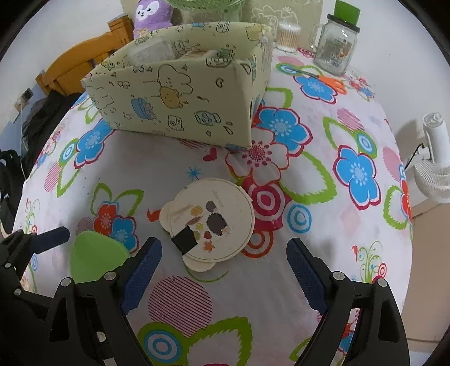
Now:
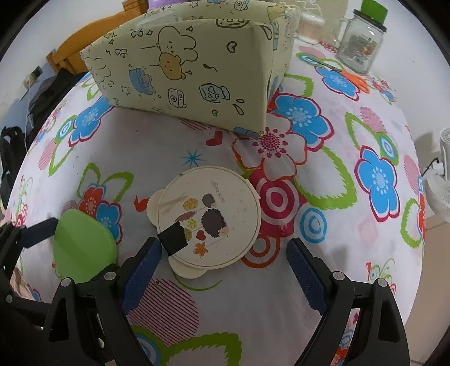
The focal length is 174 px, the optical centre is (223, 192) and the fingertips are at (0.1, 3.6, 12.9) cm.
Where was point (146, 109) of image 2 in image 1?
[147, 132]
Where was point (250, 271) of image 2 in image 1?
[250, 261]
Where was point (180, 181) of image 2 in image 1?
[185, 193]
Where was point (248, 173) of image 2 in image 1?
[240, 181]
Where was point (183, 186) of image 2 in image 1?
[188, 196]
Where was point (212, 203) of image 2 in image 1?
[214, 209]
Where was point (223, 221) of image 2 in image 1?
[224, 222]
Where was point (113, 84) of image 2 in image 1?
[115, 110]
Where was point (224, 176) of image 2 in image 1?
[221, 185]
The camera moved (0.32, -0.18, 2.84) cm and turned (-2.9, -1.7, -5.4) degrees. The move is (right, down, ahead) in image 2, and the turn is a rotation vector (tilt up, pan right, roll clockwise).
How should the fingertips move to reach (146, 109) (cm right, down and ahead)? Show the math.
Match in image 1: (147, 132)
Lens distortion: too large to triangulate
Depth ≈ 15.7 cm
Right of the camera ≈ -8.2 cm
Down from the camera ≈ -8.8 cm
Offset = (right, down, depth) - fingertips = (-8.2, -8.8, 15.7) - (0.1, 3.6, 12.9) = (-8.3, -12.4, 2.8) cm
Would the fingertips close on that exact spot? no
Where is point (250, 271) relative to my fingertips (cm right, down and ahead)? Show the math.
Match in image 1: (250, 261)
Lens distortion: too large to triangulate
Depth ≈ 11.0 cm
Right of the camera ≈ 1.9 cm
Down from the camera ≈ 5.5 cm
Offset = (right, down, depth) - fingertips = (1.9, 5.5, 11.0) - (0.1, 3.6, 12.9) = (1.8, 1.9, -1.9) cm
Would the fingertips close on that exact spot? maybe
